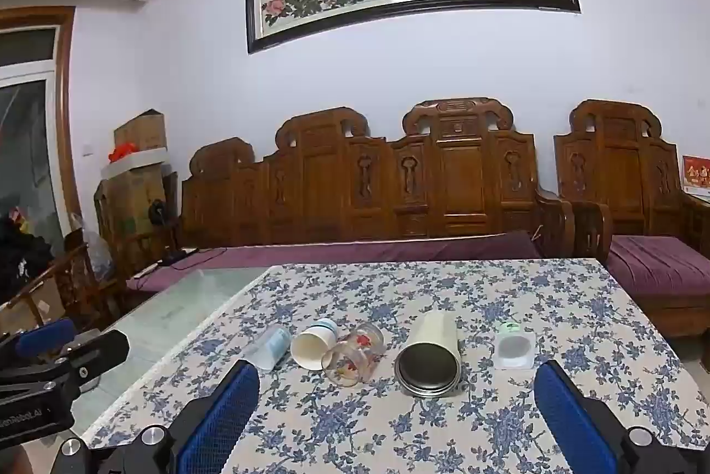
Operator: From this photo, how wide is the white paper cup at (314, 342)?
A: 9.4 centimetres
B: 5.5 centimetres
C: 16.2 centimetres
D: 27.8 centimetres
Robot: B
Operator: How long is the white paper cup at (314, 342) from one end to the other?
A: 26.3 centimetres
B: 15.7 centimetres
C: 9.4 centimetres
Robot: C
Operator: please estimate depth for the white paper cup at (314, 342)
A: 52.8 centimetres
B: 33.5 centimetres
Robot: A
